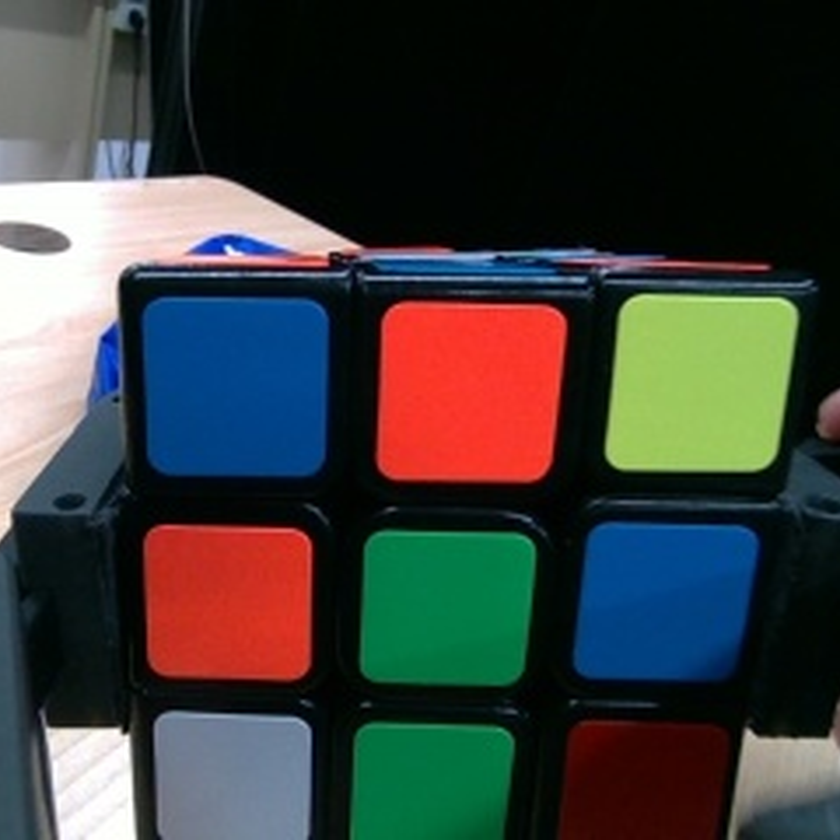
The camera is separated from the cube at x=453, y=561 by 7.4 cm.
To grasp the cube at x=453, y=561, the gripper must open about 1.7 cm.
